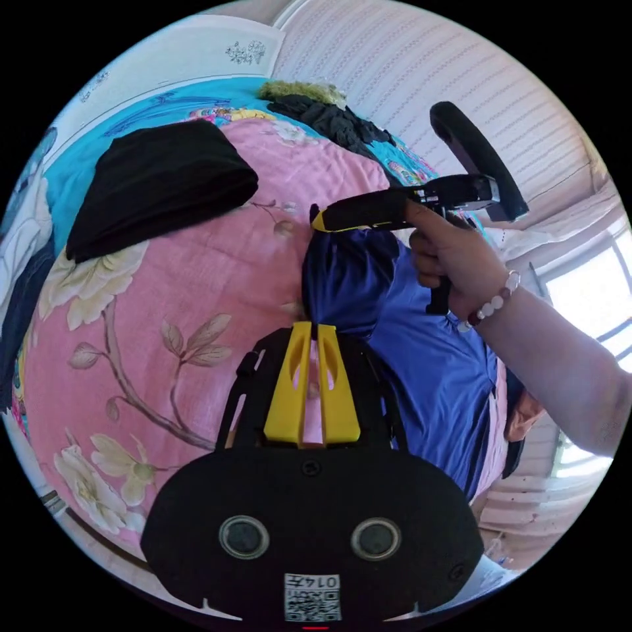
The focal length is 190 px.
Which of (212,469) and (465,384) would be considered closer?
(212,469)

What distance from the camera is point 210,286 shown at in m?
0.166

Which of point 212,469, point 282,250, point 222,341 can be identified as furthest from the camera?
point 282,250

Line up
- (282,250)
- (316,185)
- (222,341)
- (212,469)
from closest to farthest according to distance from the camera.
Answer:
(212,469) < (222,341) < (282,250) < (316,185)

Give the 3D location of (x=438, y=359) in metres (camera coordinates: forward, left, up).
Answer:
(0.287, -0.213, -0.066)

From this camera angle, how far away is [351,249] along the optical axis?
0.769 feet

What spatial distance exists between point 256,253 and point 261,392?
167 millimetres

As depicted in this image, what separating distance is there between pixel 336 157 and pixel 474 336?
58.1cm

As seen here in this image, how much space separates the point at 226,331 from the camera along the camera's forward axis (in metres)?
0.159

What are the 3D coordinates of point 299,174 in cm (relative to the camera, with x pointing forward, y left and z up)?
(26.1, 3.3, 25.7)

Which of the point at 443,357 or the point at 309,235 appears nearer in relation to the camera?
the point at 309,235

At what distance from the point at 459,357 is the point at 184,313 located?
1.575 feet

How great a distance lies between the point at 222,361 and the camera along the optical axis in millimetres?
148

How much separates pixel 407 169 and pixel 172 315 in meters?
1.048

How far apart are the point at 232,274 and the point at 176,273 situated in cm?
6.1

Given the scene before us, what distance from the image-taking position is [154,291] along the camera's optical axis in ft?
0.453

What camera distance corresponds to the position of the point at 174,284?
0.150 m

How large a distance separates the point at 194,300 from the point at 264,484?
171 mm

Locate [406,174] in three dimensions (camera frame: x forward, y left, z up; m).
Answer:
(0.594, -0.381, 0.641)

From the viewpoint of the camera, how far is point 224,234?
18.3 centimetres

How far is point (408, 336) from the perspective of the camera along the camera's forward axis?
0.267 m

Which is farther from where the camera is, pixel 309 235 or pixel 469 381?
pixel 469 381

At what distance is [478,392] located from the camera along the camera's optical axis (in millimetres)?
340
